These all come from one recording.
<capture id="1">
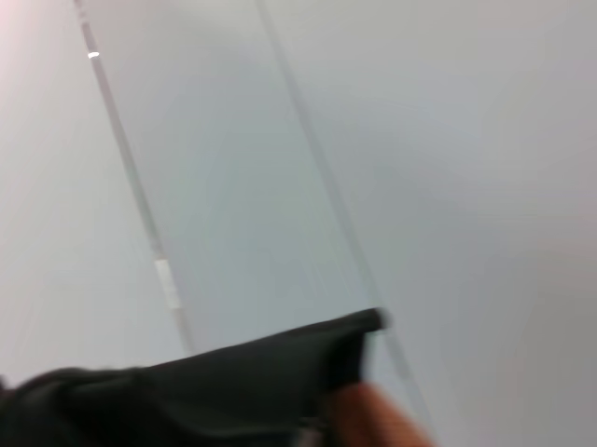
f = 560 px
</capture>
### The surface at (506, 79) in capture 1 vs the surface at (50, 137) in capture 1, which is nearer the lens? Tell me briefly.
The surface at (506, 79) in capture 1 is in front.

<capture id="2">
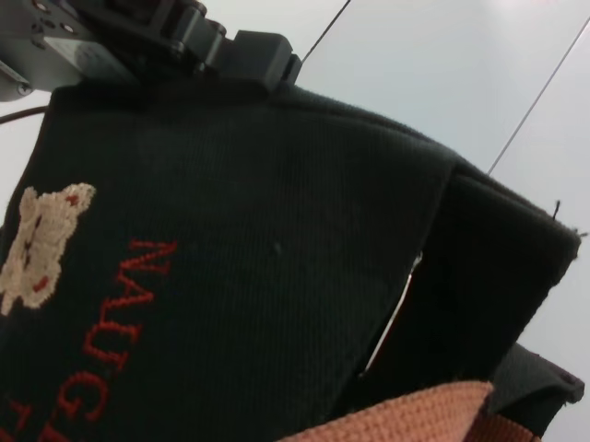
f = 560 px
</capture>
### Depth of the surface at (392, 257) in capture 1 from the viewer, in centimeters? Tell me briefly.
I'd estimate 52.4 centimeters.

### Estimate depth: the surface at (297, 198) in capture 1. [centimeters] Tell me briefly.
Approximately 56.6 centimeters.

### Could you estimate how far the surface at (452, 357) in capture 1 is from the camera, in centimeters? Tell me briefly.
Around 49.1 centimeters.

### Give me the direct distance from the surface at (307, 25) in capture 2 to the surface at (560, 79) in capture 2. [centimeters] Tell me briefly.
They're about 36.9 centimeters apart.

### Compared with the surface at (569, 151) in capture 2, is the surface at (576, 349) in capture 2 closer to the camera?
yes

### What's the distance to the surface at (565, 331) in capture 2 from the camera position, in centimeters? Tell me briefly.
It's 53.3 centimeters away.

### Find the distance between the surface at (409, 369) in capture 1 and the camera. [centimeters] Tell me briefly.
Around 50.1 centimeters.

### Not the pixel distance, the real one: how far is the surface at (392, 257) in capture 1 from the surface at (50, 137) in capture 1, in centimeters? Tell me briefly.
Roughly 41.4 centimeters.

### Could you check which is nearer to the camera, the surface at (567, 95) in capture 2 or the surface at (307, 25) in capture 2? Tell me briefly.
The surface at (567, 95) in capture 2 is nearer.

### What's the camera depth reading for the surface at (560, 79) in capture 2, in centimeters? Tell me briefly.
Around 65.7 centimeters.

